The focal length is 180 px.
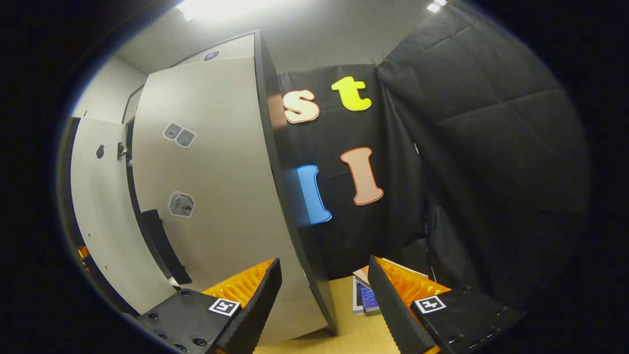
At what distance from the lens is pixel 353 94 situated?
33.97 inches

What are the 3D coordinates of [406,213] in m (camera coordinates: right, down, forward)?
(0.460, 0.203, 0.785)

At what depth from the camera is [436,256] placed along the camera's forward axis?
66.0 cm

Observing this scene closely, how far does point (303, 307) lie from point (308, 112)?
2.834 feet

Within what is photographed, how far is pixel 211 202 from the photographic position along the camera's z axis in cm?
26.1

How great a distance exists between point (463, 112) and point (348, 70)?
0.748 m

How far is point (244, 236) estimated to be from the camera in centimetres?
27.1

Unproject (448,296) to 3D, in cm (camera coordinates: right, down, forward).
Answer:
(7.2, 7.3, 5.3)

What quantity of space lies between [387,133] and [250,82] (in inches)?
29.81

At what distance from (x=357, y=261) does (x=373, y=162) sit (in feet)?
1.838

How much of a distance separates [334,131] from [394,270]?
790 mm

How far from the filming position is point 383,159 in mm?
835

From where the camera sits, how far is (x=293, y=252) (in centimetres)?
28.4

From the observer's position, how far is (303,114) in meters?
0.813

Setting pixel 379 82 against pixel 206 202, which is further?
pixel 379 82

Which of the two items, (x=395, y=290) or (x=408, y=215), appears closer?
(x=395, y=290)

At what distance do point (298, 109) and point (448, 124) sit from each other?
0.673 meters

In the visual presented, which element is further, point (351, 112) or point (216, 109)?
point (351, 112)

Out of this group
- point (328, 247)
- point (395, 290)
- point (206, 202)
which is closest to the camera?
point (395, 290)

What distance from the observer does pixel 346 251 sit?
759 mm

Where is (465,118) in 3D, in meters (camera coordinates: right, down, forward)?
(0.514, -0.241, 0.417)

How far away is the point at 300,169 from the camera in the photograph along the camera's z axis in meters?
0.740

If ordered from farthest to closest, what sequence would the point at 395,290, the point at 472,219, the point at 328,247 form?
the point at 328,247, the point at 472,219, the point at 395,290
